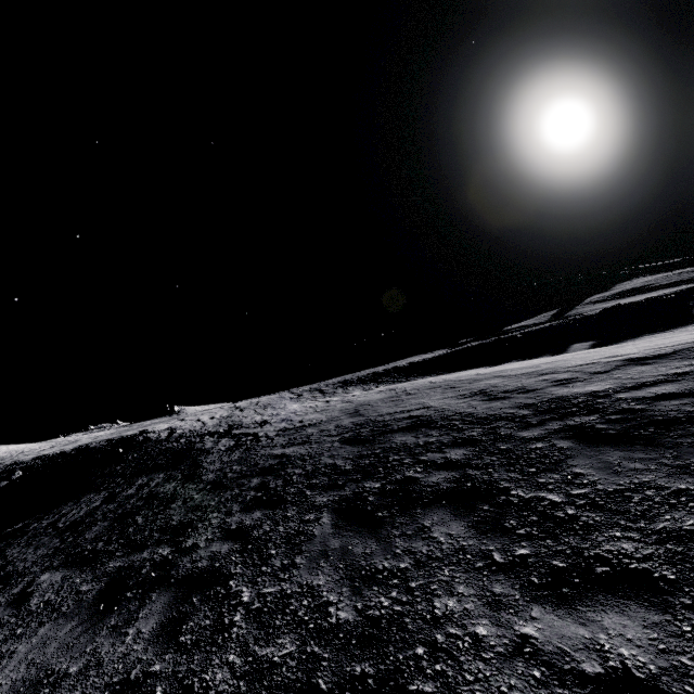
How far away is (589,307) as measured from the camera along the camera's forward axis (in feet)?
146

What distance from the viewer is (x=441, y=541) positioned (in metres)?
4.27

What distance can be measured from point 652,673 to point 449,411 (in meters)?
7.53

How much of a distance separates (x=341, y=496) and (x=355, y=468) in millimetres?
1145

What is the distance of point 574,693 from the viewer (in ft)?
7.52

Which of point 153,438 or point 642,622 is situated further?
point 153,438

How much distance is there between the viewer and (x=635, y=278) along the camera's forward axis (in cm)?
7025

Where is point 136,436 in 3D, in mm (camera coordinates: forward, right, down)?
(22828, -13875, 5885)

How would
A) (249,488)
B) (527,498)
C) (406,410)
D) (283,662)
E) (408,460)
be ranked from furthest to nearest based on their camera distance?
(406,410) → (249,488) → (408,460) → (527,498) → (283,662)

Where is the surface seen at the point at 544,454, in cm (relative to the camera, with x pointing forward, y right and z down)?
(558, 318, 174)

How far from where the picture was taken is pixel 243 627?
154 inches

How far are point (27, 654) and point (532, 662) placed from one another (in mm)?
6362

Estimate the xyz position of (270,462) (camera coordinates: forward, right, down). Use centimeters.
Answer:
(1016, -224, 338)

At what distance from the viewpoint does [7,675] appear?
4.41m

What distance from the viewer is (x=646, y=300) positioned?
85.0ft

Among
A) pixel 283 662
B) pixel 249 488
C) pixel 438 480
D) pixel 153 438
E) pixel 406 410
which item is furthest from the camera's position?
pixel 153 438

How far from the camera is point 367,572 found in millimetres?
4168

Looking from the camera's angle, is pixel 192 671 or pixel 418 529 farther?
pixel 418 529

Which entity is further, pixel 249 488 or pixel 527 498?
pixel 249 488

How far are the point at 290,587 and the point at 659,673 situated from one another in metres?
3.57

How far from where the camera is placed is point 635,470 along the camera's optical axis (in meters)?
4.44

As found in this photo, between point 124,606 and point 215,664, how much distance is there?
2560 millimetres

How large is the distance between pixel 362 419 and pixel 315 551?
7.57 metres
